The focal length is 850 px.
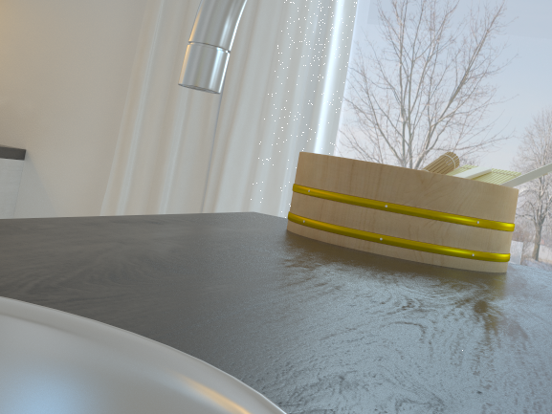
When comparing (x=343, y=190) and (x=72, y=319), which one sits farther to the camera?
(x=343, y=190)

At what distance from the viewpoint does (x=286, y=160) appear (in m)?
2.75

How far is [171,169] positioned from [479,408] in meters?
2.45

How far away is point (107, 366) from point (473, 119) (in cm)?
249

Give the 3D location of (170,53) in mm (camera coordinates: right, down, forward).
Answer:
(-366, -534, 2902)

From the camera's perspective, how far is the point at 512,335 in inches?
29.7

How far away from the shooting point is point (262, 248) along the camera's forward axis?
109cm

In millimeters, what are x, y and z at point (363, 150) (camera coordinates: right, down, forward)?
(294, -192, 2893)

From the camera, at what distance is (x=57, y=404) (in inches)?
18.2

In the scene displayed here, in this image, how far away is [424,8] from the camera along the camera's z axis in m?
2.84

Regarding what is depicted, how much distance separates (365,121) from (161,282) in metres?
2.27

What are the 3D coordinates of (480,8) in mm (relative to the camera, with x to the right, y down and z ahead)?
(677, -657, 2792)

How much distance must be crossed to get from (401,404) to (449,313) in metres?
0.38

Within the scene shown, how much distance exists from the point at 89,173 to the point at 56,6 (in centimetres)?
65

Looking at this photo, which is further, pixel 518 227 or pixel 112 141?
pixel 112 141

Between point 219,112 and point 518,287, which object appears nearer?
point 518,287

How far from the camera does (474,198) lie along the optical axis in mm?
1335

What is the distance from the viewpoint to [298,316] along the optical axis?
641mm

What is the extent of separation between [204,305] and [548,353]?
28 centimetres

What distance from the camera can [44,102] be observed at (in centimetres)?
310

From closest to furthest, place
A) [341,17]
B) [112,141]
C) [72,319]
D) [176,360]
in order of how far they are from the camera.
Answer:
[176,360], [72,319], [341,17], [112,141]

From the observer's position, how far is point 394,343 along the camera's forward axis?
0.61 m

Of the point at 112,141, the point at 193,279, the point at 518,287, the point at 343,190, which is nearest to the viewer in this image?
the point at 193,279
